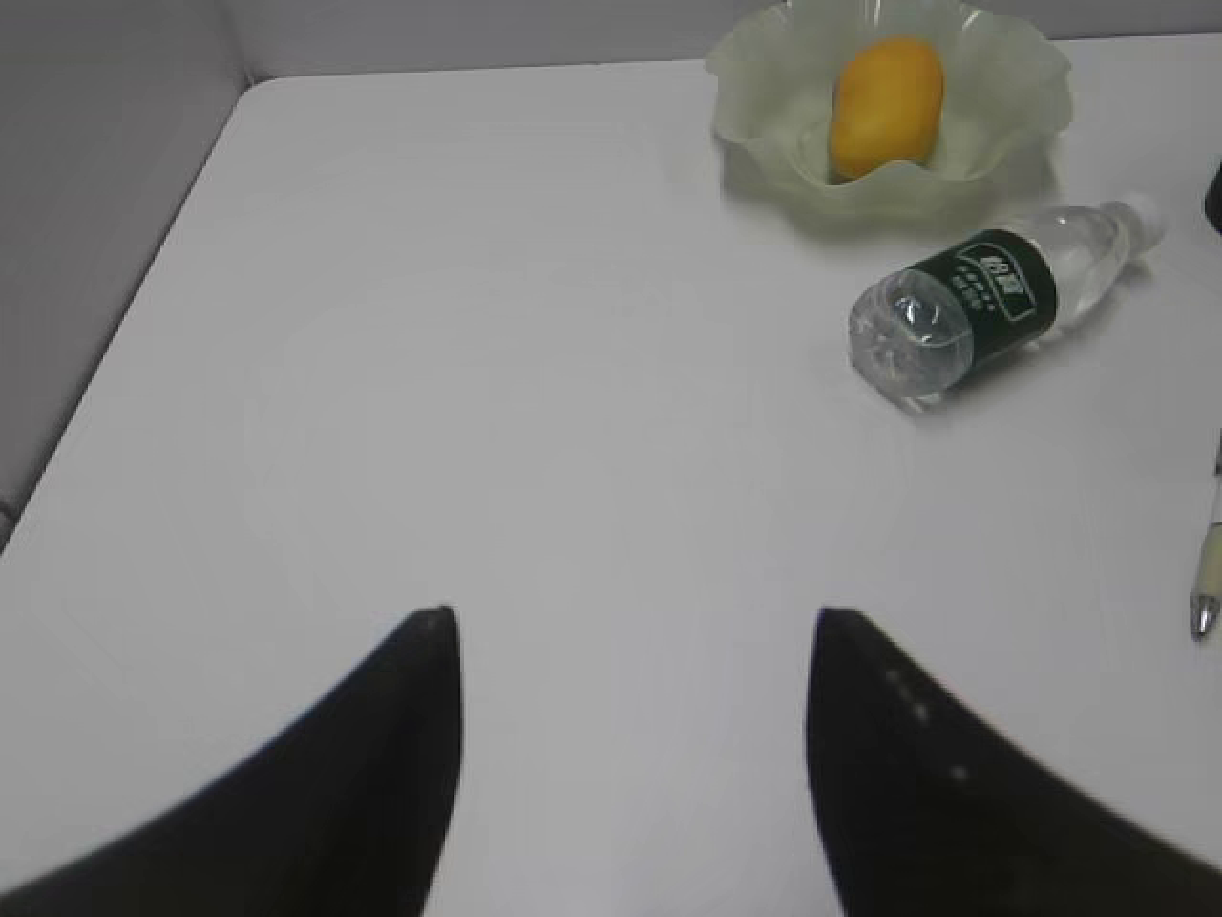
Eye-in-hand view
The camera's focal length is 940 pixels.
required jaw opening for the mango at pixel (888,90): 5.9 cm.
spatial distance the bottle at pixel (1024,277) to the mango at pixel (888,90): 16.9 cm.
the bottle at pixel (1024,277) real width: 5.4 cm.
